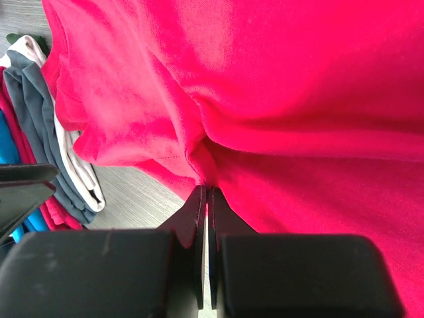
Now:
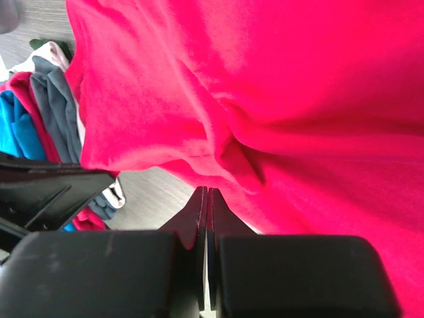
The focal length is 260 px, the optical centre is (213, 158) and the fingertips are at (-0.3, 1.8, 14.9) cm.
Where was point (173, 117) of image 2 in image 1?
[150, 114]
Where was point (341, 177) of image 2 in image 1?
[319, 179]
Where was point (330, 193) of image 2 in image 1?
[308, 196]
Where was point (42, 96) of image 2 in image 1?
[16, 92]
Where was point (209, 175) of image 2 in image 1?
[184, 176]
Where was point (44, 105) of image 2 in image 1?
[18, 101]
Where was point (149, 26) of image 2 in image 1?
[123, 18]
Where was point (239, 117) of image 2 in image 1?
[212, 113]
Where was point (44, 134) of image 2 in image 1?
[18, 133]
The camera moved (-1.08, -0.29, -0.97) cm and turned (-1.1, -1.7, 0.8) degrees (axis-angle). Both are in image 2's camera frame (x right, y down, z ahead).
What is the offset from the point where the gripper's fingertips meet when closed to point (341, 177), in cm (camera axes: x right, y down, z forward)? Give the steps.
Match in image 1: (319, 179)
Lens distortion: small
With the camera's turn undone = (319, 179) rotated by (1.1, 1.7, -0.8) degrees = (328, 173)
Disparity in x = 328 - 341 = -13 px
Pixels from centre = 328 - 213 = 115 px
Depth = (focal length × move right - pixels from centre × move ahead) / disparity = (260 × (-1.08) - 115 × (-0.97)) / (-13) = (-280.8 - (-111.55)) / (-13) = -169.25 / (-13) = 13.0 cm
Right of the camera = (x - centre x) × depth / focal length = (341 - 213) × 13.0 / 260 = 6.4 cm
Down from the camera = (y - centre y) × depth / focal length = (177 - 158) × 13.0 / 260 = 0.9 cm
From the fingertips = (right, down, depth) - fingertips = (6.4, 0.9, 13.0) - (-0.3, 1.8, 14.9) = (6.7, -0.9, -1.9) cm
Between the fingers? no
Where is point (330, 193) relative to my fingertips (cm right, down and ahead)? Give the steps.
Match in image 1: (308, 196)
Lens distortion: small
With the camera's turn undone = (308, 196) rotated by (1.1, 1.7, -0.8) degrees = (317, 190)
Disparity in x = 317 - 330 = -13 px
Pixels from centre = 317 - 213 = 104 px
Depth = (focal length × move right - pixels from centre × move ahead) / disparity = (260 × (-1.08) - 104 × (-0.97)) / (-13) = (-280.8 - (-100.88)) / (-13) = -179.92 / (-13) = 13.8 cm
Right of the camera = (x - centre x) × depth / focal length = (330 - 213) × 13.8 / 260 = 6.2 cm
Down from the camera = (y - centre y) × depth / focal length = (193 - 158) × 13.8 / 260 = 1.9 cm
From the fingertips = (right, down, depth) - fingertips = (6.2, 1.9, 13.8) - (-0.3, 1.8, 14.9) = (6.5, 0.1, -1.1) cm
Between the fingers? no
